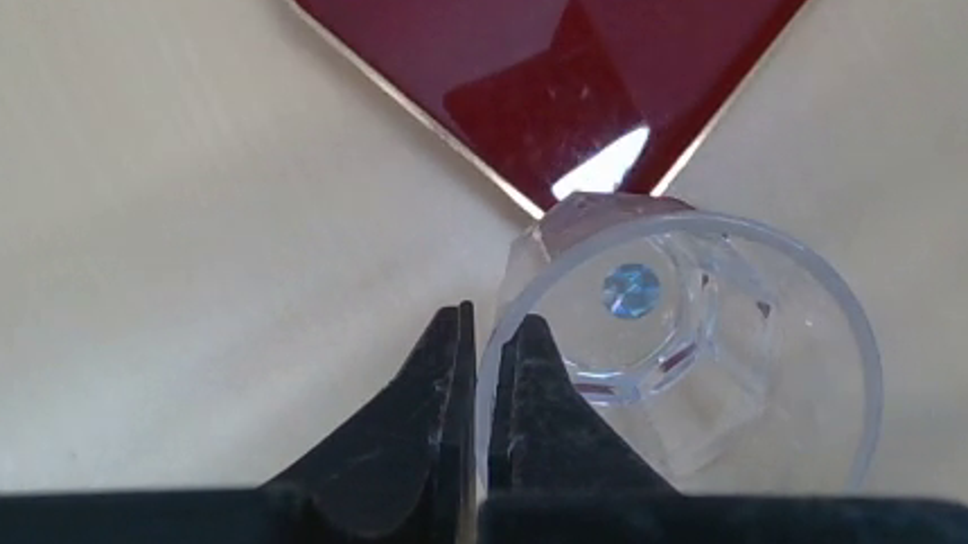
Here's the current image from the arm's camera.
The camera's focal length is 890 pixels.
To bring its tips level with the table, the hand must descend 7 in.
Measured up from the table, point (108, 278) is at 0 in.
